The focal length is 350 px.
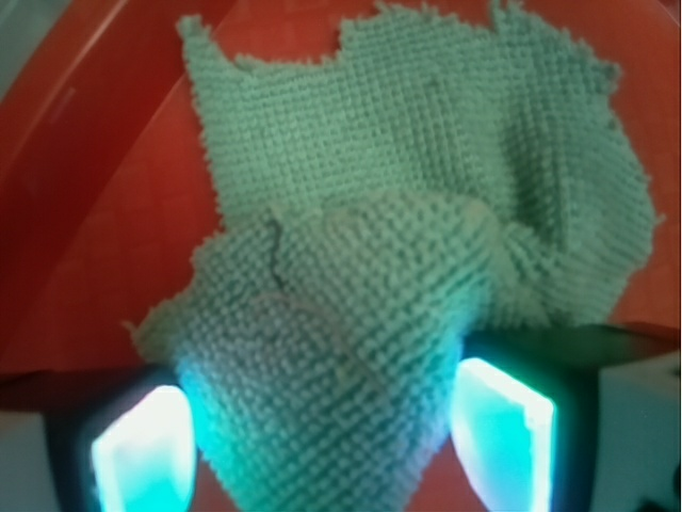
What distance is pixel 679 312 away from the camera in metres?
0.086

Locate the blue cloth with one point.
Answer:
(405, 267)
